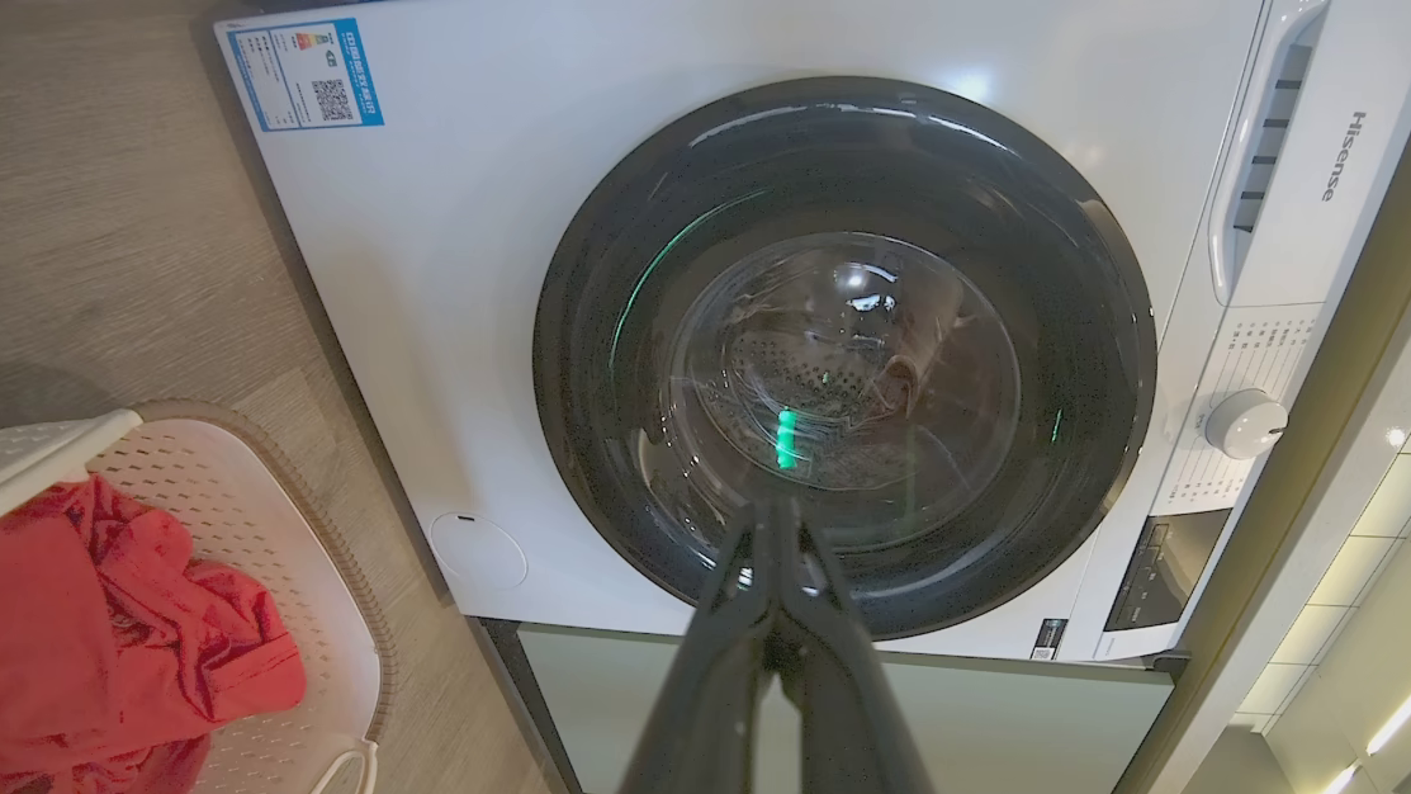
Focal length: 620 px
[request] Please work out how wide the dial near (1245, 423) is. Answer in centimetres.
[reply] 5.0 cm
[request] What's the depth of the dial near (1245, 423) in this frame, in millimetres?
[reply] 457 mm
